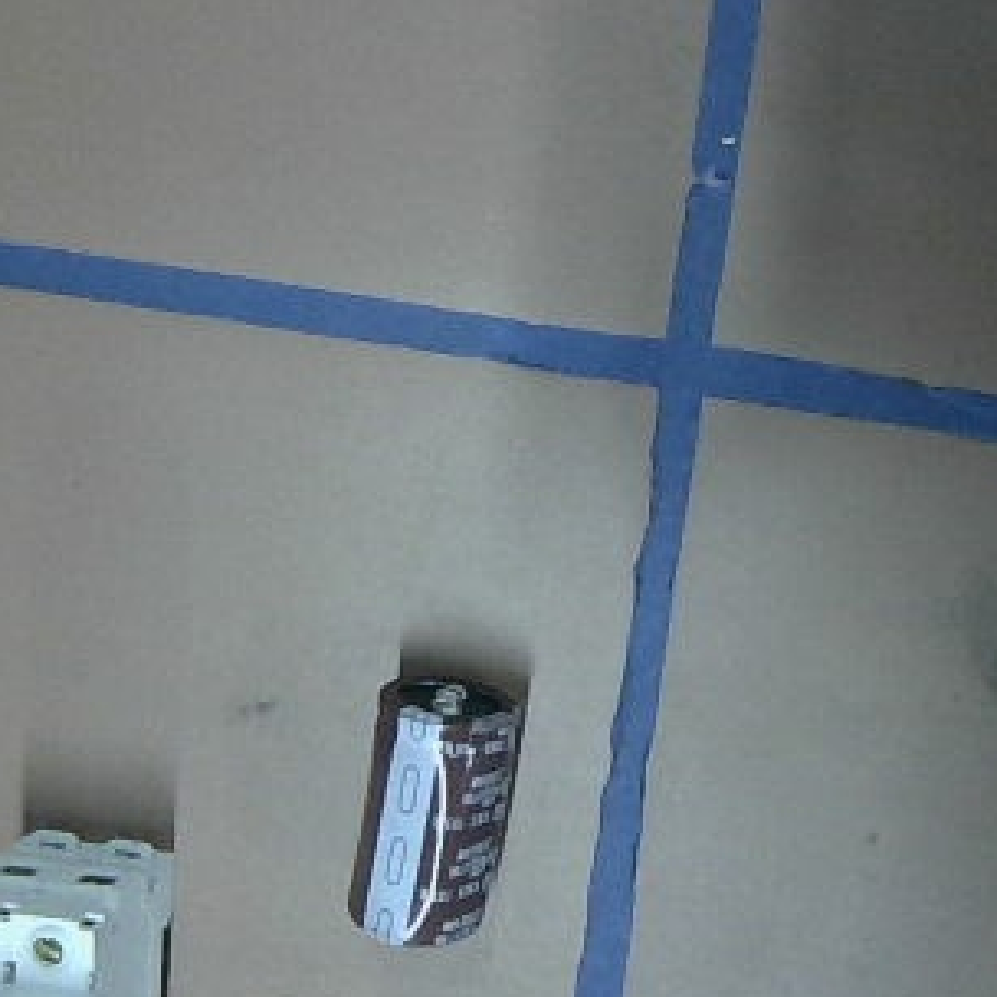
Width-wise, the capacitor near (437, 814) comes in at 3.0 cm.
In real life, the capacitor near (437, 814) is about 5.7 cm long.
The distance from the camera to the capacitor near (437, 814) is 31.4 cm.
